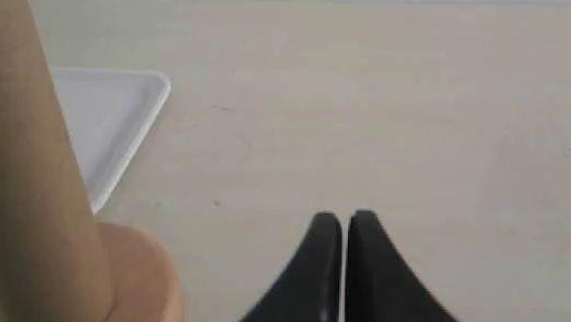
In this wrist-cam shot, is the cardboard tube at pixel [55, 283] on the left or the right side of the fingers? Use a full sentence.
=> Compared with the jaws, the cardboard tube at pixel [55, 283] is off to the left.
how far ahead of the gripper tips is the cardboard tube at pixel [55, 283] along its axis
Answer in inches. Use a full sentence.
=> The cardboard tube at pixel [55, 283] lies ahead of the gripper tips, along the gripper axis, by 4.1in.
